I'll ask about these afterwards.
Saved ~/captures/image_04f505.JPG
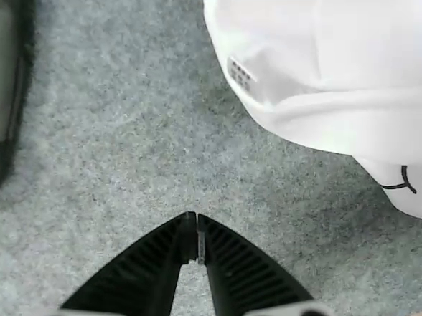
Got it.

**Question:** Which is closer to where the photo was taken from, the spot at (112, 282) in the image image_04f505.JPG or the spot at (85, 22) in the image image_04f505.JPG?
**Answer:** the spot at (112, 282) in the image image_04f505.JPG

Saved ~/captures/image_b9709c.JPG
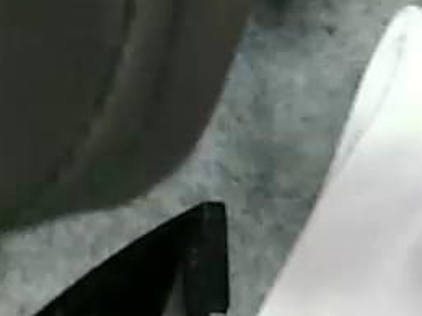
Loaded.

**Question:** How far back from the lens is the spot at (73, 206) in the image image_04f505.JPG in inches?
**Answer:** 6.9 inches

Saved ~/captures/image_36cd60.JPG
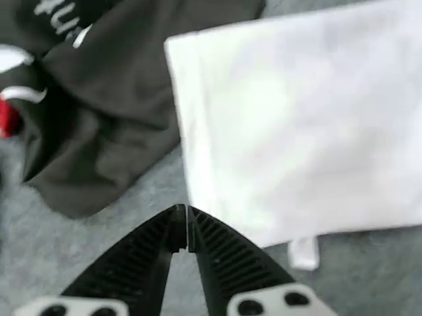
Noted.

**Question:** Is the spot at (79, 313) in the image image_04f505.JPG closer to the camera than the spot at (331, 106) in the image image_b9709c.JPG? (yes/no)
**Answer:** yes

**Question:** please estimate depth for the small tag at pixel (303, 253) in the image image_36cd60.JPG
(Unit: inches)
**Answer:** 7.8 inches

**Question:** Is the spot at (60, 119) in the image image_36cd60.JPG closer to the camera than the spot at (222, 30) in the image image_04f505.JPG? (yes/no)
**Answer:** no

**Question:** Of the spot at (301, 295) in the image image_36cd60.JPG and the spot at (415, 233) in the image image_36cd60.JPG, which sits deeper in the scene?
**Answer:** the spot at (415, 233) in the image image_36cd60.JPG

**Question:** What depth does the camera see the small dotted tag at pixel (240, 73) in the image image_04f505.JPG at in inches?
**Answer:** 5.6 inches

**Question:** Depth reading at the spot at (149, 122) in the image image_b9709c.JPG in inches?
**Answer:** 2.9 inches

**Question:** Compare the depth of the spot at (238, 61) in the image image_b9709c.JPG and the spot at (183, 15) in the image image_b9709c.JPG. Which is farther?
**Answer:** the spot at (238, 61) in the image image_b9709c.JPG

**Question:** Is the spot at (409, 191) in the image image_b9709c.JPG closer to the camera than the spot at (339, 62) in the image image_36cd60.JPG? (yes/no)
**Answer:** yes

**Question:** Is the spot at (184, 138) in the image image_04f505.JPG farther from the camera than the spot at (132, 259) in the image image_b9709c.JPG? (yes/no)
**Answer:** yes

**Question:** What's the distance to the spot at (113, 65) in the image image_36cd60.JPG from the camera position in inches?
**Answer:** 7.7 inches

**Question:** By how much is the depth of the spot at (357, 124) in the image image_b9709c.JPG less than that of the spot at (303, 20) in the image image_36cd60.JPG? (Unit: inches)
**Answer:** 2.9 inches

